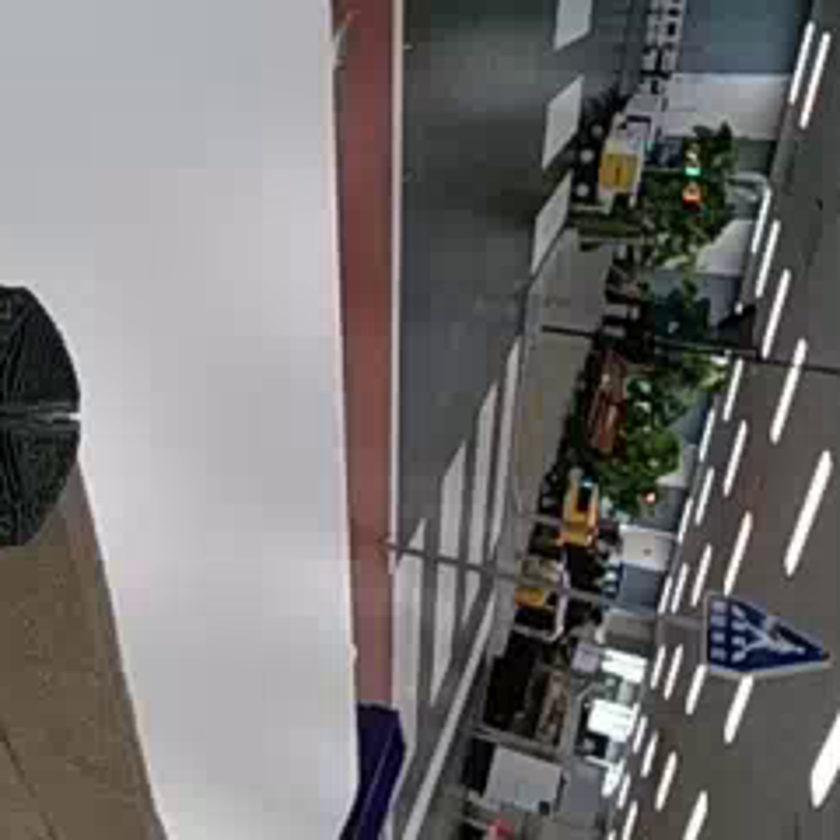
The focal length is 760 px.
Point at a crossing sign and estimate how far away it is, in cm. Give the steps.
Location: (757, 649)
Opposite edges: (705, 635), (806, 635)
Size in pixels = 806 - 705 = 101 px
Actual size ≈ 45.3 cm
Distance = focal length × actual size / size in pixels = 760 × 45.3 / 101 = 340.9 cm
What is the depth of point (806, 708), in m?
5.631
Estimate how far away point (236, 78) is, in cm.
47.6
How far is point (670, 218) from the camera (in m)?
8.546
